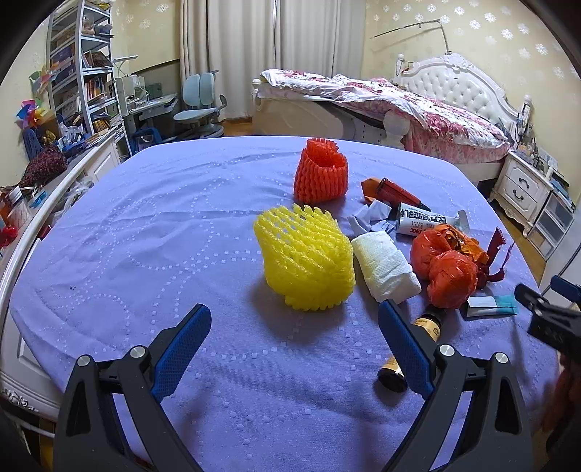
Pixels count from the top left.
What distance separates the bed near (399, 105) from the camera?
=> About 20.4 inches.
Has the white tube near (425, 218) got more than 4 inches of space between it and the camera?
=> Yep.
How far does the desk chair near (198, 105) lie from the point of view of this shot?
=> About 74.8 inches.
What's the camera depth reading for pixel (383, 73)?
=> About 93.4 inches.
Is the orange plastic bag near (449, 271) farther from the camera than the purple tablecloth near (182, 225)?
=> Nope.
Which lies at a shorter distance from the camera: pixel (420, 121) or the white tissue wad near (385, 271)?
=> The white tissue wad near (385, 271).
